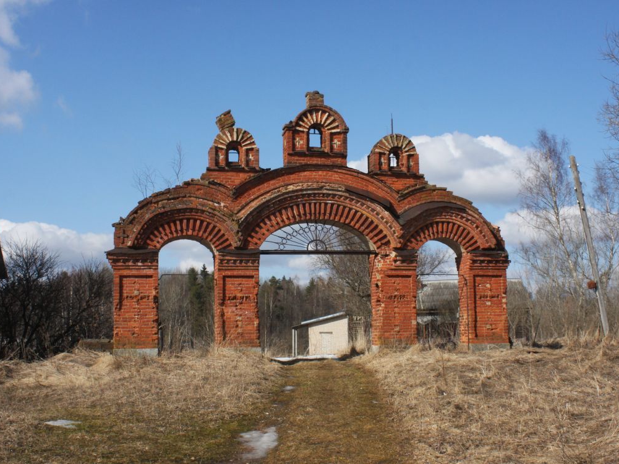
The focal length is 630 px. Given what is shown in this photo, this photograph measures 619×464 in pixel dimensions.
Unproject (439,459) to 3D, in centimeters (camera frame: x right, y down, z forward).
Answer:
(139, 242, 668)

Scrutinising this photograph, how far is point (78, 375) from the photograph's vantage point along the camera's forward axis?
11.9 m

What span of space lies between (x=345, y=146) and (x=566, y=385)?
851 centimetres

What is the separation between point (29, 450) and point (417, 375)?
6894 millimetres

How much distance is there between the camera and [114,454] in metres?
6.86

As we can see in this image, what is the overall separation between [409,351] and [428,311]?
24.1m

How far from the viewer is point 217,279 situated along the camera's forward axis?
1525cm

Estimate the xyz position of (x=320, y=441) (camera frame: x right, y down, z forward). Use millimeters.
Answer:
(141, 2662, 7948)

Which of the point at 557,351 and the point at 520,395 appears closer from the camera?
the point at 520,395

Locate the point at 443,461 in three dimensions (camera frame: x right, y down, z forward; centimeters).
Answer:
(140, 241, 660)

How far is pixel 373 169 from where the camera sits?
55.2 feet

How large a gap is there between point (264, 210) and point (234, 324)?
2.90 m

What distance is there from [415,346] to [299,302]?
56690mm

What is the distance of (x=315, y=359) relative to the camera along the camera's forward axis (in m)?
16.8

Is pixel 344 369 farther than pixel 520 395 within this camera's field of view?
Yes

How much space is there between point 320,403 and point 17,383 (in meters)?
5.59

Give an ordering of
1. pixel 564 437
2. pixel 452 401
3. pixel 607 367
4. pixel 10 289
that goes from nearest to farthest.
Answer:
pixel 564 437 < pixel 452 401 < pixel 607 367 < pixel 10 289

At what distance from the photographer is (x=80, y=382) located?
37.3 ft

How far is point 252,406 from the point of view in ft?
33.1

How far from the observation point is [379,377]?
1272 cm

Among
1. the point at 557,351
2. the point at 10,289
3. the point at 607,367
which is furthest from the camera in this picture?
the point at 10,289

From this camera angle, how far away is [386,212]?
15925mm
